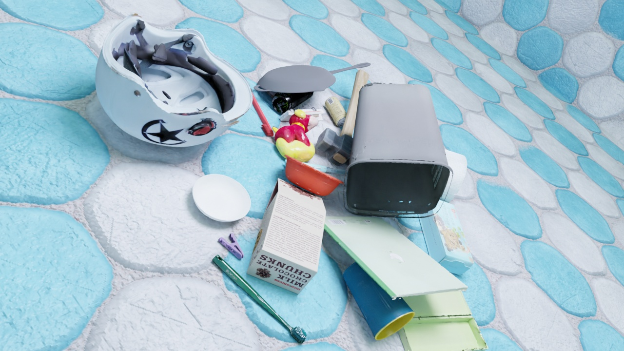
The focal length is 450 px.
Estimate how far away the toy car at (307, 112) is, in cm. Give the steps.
Edges: (280, 115), (321, 113)
Real size ≈ 10.0 cm
Size in pixels = √((321 - 280)² + (115 - 113)²) = 41 px
Depth = focal length × real size / size in pixels = 450 × 10.0 / 41 = 109.8 cm
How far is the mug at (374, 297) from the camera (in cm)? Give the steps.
Edges: (354, 262), (392, 334)
Real size ≈ 13.9 cm
Size in pixels = √((392 - 354)² + (334 - 262)²) = 81 px
Depth = focal length × real size / size in pixels = 450 × 13.9 / 81 = 77.2 cm
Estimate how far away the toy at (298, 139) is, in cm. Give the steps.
Edges: (299, 109), (299, 161)
Real size ≈ 11.6 cm
Size in pixels = 161 - 109 = 52 px
Depth = focal length × real size / size in pixels = 450 × 11.6 / 52 = 100.4 cm
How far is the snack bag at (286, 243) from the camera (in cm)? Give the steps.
Edges: (306, 191), (278, 286)
Real size ≈ 17.4 cm
Size in pixels = √((306 - 278)² + (286 - 191)²) = 99 px
Depth = focal length × real size / size in pixels = 450 × 17.4 / 99 = 79.1 cm
